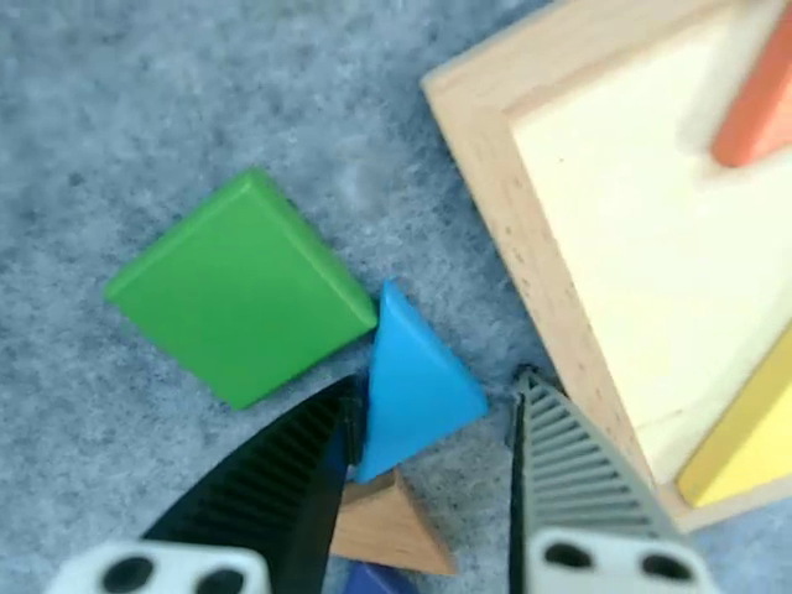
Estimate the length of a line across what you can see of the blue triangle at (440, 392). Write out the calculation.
Physical size ~ 2.4 cm
Opposite edges: (369, 381), (486, 399)
Size in pixels = sqrt((486 - 369)**2 + (399 - 381)**2) = 118 px
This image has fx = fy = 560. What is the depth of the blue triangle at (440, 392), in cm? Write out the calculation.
Depth = focal length * physical size / size in pixels = 560 * 2.4 / 118 = 11.4 cm
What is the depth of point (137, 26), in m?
0.08
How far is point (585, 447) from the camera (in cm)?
9.5
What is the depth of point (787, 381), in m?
0.11
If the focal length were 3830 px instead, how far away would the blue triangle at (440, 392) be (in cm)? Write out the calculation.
Depth = focal length * physical size / size in pixels = 3830 * 2.4 / 118 = 77.9 cm
